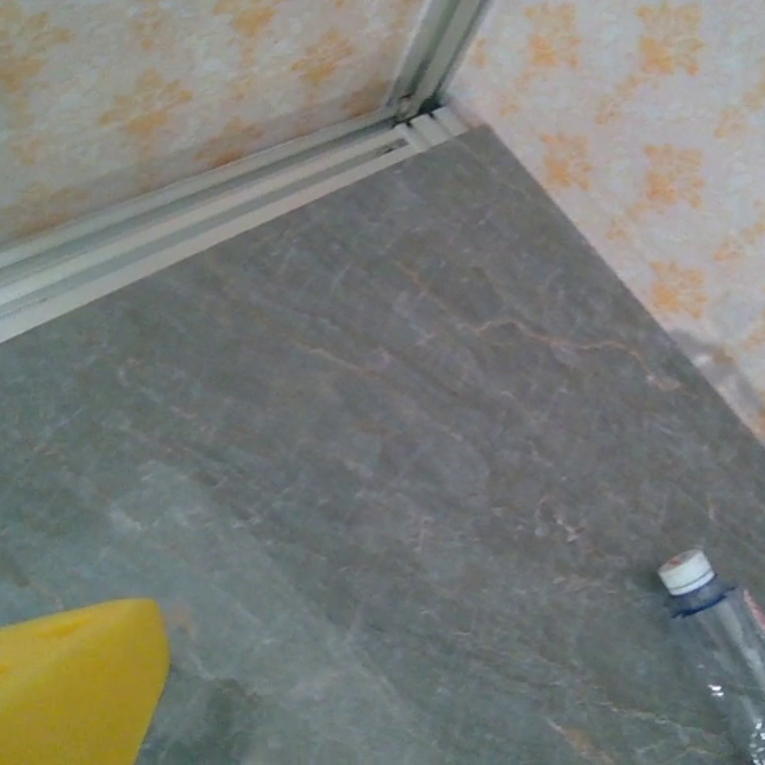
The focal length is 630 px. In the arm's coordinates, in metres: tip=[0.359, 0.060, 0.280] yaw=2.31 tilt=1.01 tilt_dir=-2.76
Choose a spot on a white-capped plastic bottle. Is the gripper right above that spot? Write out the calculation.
White-capped plastic bottle: pixel (722, 633)
Spot straight below the gripper: (217, 671)
Error right in the picture: about 0.291 m
Error up in the picture: about 0.023 m
Picture right, in the arm's axes = (cos(yaw), sin(yaw)) = (cos(2.31), sin(2.31)) = (-0.674, 0.739)
Picture up, in the arm's axes = (-sin(yaw), cos(yaw)) = (-0.739, -0.674)
Move = error right * picture right + error up * picture up = 0.291 * (-0.674, 0.739) + 0.023 * (-0.739, -0.674) = (-0.213, 0.200) m
Goal = tip + move = (0.359, 0.060) + (-0.213, 0.200) = (0.146, 0.260) m
Distance to move = sqrt((-0.213)^2 + 0.200^2) = 0.292 m
Lined up (within 0.02 m)? 0.292 >= 0.02, so no
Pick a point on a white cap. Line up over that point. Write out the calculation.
White cap: pixel (684, 572)
Spot straight below the gripper: (217, 671)
Error right in the picture: about 0.275 m
Error up in the picture: about 0.061 m
Picture right, in the arm's axes = (cos(yaw), sin(yaw)) = (cos(2.31), sin(2.31)) = (-0.674, 0.739)
Picture up, in the arm's axes = (-sin(yaw), cos(yaw)) = (-0.739, -0.674)
Move = error right * picture right + error up * picture up = 0.275 * (-0.674, 0.739) + 0.061 * (-0.739, -0.674) = (-0.230, 0.162) m
Goal = tip + move = (0.359, 0.060) + (-0.230, 0.162) = (0.129, 0.222) m
Distance to move = sqrt((-0.230)^2 + 0.162^2) = 0.281 m
Already lined up (within 0.02 m)? 0.281 >= 0.02, so no
